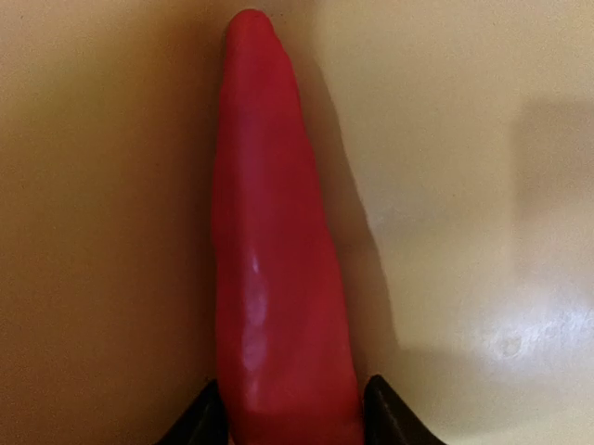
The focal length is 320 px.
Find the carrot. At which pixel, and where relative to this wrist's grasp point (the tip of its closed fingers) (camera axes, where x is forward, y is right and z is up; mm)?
(277, 278), offset (-23, -5, 42)

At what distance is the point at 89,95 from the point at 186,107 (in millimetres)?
31

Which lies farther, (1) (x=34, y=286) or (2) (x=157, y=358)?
(2) (x=157, y=358)

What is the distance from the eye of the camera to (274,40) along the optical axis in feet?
0.262

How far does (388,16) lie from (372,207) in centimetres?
6.1

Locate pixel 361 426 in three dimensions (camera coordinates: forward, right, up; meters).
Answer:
(0.075, 0.020, -0.057)

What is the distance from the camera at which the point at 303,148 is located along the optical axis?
0.077 metres

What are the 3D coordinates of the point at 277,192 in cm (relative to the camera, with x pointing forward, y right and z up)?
(7.2, -0.3, 0.7)

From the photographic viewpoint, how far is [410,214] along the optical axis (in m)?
0.087

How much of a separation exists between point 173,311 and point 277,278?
37 millimetres

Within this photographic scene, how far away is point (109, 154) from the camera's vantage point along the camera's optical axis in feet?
0.237

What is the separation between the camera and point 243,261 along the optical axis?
70mm

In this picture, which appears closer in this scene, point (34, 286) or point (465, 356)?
point (34, 286)

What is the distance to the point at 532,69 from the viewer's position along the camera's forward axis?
67 millimetres

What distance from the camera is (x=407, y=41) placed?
0.266 feet

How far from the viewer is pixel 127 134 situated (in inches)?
3.00
